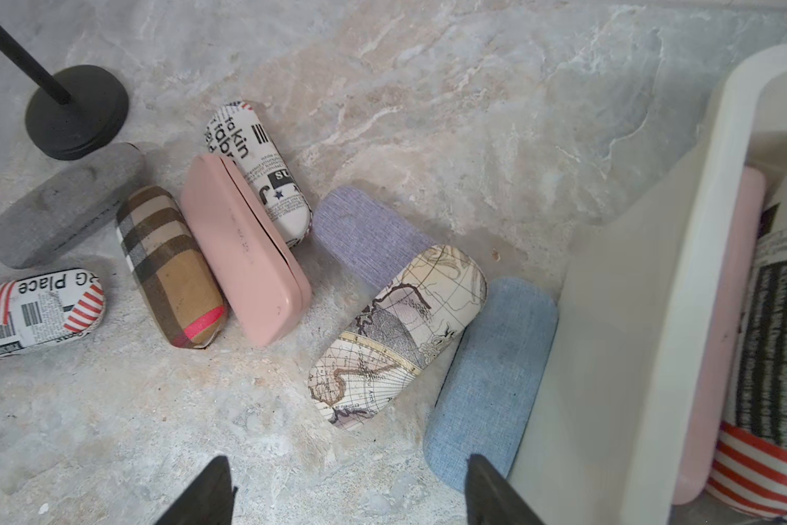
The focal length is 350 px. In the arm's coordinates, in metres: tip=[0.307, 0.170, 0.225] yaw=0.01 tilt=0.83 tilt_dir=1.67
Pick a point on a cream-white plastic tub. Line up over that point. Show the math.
Cream-white plastic tub: at (632, 437)
Going straight down, the gripper lands at: (371, 431)
Gap right in the image ≈ 0.099 m
Gap up in the image ≈ 0.007 m
Image right, in the arm's axes = (cos(yaw), sin(yaw)) = (cos(0.01), sin(0.01)) = (1.000, 0.010)
Image up, in the arm's axes = (-sin(yaw), cos(yaw)) = (-0.010, 1.000)
Move = gap right × image right + gap up × image up = 0.099 × (1.000, 0.010) + 0.007 × (-0.010, 1.000) = (0.099, 0.008) m
Goal = tip + move = (0.307, 0.170) + (0.099, 0.008) = (0.406, 0.178) m
Length of the move = √(0.099² + 0.008²) = 0.099 m
Lined up before moving (within 0.02 m)? 0.099 ≥ 0.02, so no
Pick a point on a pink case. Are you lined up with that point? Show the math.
Pink case: at (260, 276)
Going straight down, the gripper lands at: (371, 431)
Gap right in the image ≈ -0.086 m
Gap up in the image ≈ 0.109 m
Image right, in the arm's axes = (cos(yaw), sin(yaw)) = (cos(0.01), sin(0.01)) = (1.000, 0.010)
Image up, in the arm's axes = (-sin(yaw), cos(yaw)) = (-0.010, 1.000)
Move = gap right × image right + gap up × image up = -0.086 × (1.000, 0.010) + 0.109 × (-0.010, 1.000) = (-0.087, 0.108) m
Goal = tip + move = (0.307, 0.170) + (-0.087, 0.108) = (0.220, 0.278) m
Length of the move = √((-0.087)² + 0.108²) = 0.139 m
Lined up (within 0.02 m)? 0.139 ≥ 0.02, so no
